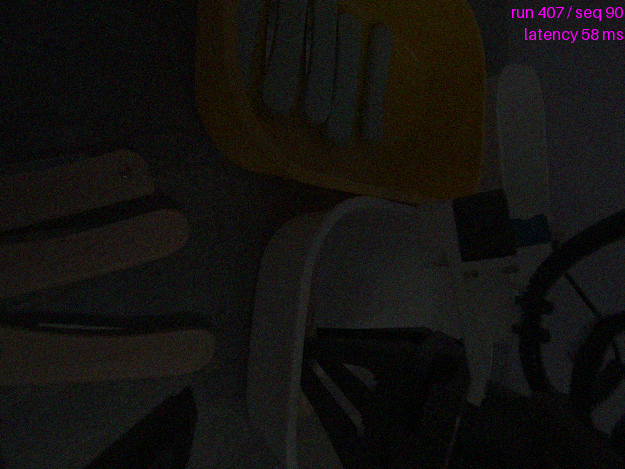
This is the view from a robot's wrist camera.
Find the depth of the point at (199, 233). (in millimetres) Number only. 202
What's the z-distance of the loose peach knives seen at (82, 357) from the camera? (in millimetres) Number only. 163
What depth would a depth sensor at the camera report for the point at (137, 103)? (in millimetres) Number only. 179
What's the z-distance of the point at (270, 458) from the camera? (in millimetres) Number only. 238
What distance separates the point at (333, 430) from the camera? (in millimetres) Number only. 169
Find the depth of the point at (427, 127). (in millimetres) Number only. 320
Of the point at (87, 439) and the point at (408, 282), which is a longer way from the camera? point at (408, 282)
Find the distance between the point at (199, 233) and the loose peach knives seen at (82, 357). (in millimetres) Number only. 74
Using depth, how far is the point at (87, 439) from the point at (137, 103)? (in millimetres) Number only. 153
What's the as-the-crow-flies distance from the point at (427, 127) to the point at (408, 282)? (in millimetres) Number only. 145
